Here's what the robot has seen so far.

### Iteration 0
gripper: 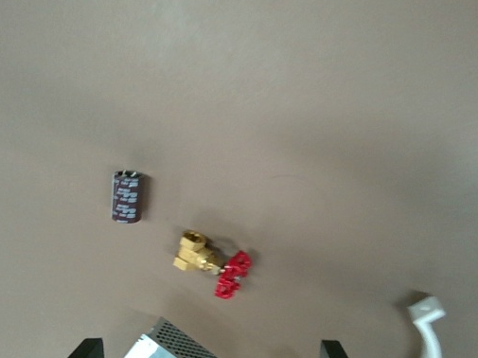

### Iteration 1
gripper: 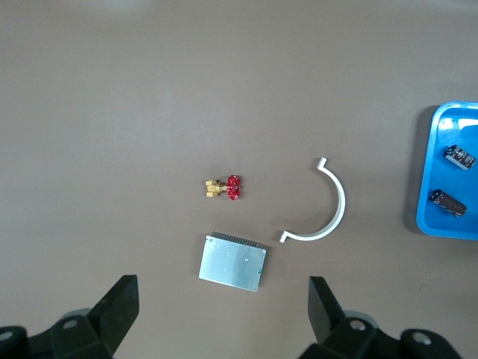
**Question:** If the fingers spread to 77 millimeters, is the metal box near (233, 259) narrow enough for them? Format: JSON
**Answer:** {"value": false}

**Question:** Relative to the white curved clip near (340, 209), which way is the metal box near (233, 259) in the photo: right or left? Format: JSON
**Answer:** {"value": "left"}

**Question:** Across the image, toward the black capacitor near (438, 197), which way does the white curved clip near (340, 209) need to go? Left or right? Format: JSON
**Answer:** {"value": "right"}

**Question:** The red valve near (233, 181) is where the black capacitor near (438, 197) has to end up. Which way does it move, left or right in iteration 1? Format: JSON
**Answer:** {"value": "left"}

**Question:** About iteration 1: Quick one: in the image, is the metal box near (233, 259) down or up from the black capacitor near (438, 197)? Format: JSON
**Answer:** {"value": "down"}

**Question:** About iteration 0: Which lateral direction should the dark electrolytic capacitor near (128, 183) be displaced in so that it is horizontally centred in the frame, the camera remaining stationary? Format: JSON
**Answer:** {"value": "right"}

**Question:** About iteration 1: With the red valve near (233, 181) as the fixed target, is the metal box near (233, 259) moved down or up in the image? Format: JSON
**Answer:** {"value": "up"}

